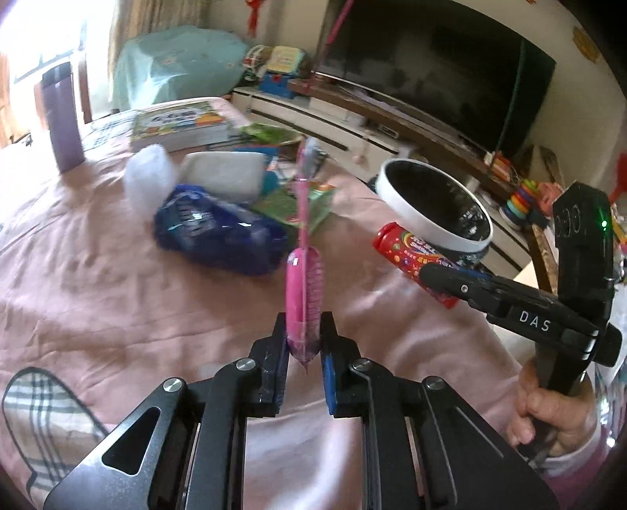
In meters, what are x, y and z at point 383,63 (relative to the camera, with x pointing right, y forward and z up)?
(0.436, 0.922, 1.030)

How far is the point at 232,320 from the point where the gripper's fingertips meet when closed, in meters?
0.063

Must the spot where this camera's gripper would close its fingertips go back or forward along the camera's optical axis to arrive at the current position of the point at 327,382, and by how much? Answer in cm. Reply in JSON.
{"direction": "back", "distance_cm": 5.3}

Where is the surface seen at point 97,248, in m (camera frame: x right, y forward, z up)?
(-0.201, 0.176, 0.009)

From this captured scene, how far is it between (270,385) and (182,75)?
165.1 cm

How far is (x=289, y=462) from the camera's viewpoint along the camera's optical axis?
107 mm

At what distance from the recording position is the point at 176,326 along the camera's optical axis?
15.3cm

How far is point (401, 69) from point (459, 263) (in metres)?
1.201

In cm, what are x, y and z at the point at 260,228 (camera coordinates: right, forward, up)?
(-2.9, 16.5, 2.0)

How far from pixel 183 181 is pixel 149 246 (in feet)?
0.222

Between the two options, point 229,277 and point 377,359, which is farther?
point 229,277

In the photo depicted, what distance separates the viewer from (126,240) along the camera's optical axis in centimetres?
19.2

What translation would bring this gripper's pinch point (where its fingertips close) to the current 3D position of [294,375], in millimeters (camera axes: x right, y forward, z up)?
(-4, 18, -44)

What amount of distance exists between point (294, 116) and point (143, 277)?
1314 mm

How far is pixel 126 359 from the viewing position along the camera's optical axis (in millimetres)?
128

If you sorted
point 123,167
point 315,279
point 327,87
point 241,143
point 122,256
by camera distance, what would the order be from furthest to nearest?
point 327,87, point 241,143, point 123,167, point 122,256, point 315,279

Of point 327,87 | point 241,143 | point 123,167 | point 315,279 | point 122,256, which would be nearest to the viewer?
point 315,279

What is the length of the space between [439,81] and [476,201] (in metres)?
0.982

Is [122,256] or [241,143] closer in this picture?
[122,256]

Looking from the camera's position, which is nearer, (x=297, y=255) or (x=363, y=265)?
(x=297, y=255)

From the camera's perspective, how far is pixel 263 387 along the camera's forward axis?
0.071 metres

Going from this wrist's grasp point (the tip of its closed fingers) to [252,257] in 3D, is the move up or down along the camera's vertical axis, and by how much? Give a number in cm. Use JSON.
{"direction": "up", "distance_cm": 3.5}

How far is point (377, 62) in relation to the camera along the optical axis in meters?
0.934

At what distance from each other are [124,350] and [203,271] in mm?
92

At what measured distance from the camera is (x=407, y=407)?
6.4 cm

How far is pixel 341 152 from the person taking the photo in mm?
1159

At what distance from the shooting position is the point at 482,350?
0.182 metres
